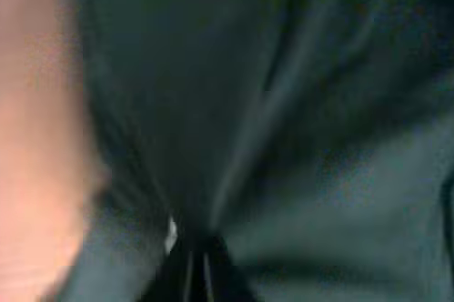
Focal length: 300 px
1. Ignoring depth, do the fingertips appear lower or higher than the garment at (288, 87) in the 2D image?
lower
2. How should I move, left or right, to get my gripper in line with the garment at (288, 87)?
right
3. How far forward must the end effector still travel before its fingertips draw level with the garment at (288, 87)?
0.135 metres
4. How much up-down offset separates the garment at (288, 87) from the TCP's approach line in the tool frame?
0.016 metres up
